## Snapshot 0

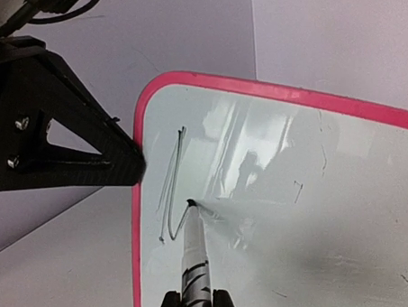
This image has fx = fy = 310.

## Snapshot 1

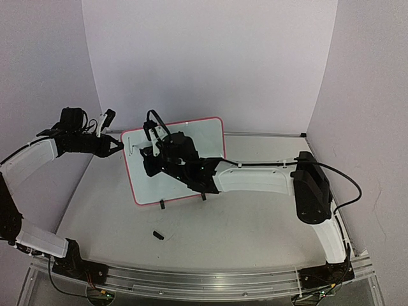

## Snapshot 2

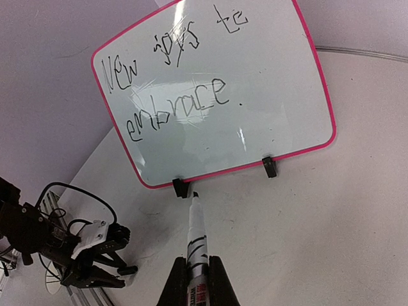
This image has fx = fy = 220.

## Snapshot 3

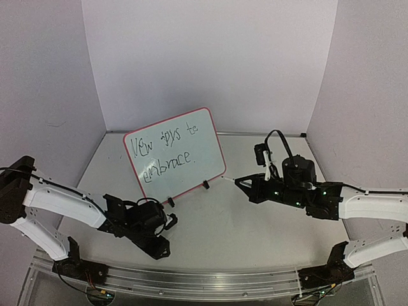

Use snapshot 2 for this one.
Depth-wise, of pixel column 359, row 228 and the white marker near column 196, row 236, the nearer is the white marker near column 196, row 236.
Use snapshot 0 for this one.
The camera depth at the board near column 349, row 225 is 10.3cm.
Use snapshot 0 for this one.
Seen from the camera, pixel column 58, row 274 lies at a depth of 36.5cm.
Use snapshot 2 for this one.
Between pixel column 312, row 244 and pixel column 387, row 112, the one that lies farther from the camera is pixel column 387, row 112.
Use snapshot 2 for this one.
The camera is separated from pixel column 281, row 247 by 26.5cm.
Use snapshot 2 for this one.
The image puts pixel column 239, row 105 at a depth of 30.9cm.
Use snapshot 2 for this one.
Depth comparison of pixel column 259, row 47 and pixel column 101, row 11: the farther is pixel column 101, row 11.
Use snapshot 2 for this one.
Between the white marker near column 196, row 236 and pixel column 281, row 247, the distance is 21.2cm.
